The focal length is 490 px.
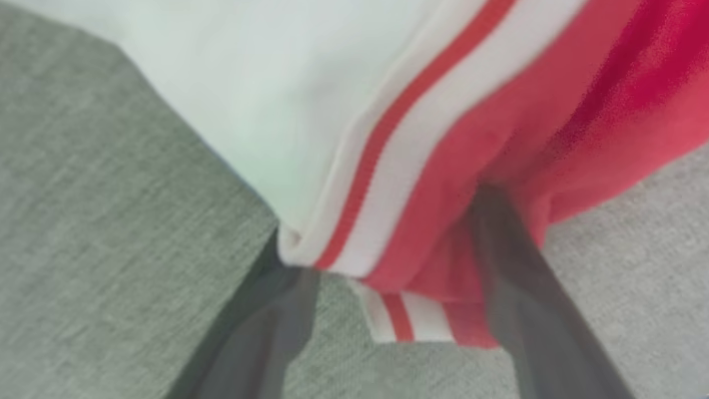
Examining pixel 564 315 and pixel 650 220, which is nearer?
pixel 564 315

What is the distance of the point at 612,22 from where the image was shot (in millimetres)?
74

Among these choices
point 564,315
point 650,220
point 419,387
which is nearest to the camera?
point 564,315

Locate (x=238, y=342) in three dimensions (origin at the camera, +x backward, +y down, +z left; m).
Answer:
(-0.076, 0.021, 0.016)

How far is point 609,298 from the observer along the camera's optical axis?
4.47 inches

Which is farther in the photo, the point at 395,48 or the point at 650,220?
the point at 650,220

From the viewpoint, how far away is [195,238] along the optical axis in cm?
9.9

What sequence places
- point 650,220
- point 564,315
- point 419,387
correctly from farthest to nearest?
point 419,387 > point 650,220 > point 564,315

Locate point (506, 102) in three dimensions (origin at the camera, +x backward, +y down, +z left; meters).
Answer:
(-0.080, -0.016, -0.026)

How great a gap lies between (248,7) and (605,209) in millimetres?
79

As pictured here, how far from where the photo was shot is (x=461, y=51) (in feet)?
0.250

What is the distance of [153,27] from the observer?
7.9cm

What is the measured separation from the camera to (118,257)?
101mm

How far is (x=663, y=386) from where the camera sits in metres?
0.134

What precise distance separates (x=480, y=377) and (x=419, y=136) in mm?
74

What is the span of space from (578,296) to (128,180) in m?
0.098

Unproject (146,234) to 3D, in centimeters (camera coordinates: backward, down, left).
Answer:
(-9.9, 0.6, 3.9)

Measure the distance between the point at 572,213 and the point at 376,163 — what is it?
0.045m

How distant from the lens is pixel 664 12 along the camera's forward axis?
0.074 m

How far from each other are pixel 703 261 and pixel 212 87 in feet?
0.371

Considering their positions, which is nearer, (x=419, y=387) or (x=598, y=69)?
(x=598, y=69)

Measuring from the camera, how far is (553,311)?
0.070 m

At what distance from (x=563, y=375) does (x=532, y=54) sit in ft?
0.159
